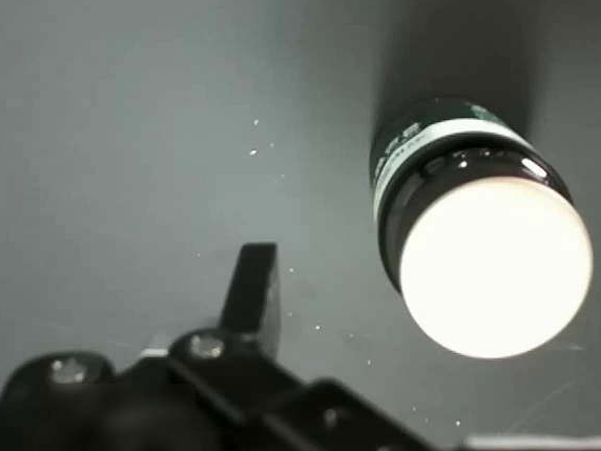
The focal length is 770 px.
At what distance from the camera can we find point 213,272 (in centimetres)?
34.4

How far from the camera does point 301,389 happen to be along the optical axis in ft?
0.322

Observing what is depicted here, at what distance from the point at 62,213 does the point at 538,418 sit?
0.236 m

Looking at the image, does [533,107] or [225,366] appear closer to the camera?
[225,366]

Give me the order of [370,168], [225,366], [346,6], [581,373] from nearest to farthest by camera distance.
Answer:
[225,366] → [346,6] → [370,168] → [581,373]

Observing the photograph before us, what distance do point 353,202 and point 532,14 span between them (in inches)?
4.21

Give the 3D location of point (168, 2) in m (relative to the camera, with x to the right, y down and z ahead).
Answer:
(-0.052, -0.089, 0.307)

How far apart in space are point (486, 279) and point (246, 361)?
0.118 meters

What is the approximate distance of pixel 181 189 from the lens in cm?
33.2

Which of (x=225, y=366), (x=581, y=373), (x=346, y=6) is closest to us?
(x=225, y=366)

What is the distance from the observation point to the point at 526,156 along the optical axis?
0.788ft

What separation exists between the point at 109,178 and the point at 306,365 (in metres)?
0.121

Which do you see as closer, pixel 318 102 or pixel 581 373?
pixel 318 102

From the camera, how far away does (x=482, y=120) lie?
0.272 metres

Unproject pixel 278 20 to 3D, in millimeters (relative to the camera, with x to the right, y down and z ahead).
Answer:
(-9, -82, 307)

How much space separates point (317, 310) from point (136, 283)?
0.081 meters

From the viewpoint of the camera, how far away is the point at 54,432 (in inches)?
3.85

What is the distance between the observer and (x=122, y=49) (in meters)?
0.314

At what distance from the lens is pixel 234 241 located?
339 mm

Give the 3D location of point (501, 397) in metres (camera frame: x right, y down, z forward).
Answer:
(0.094, 0.080, 0.360)

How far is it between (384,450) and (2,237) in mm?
291

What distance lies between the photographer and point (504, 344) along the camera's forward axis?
22.1 cm
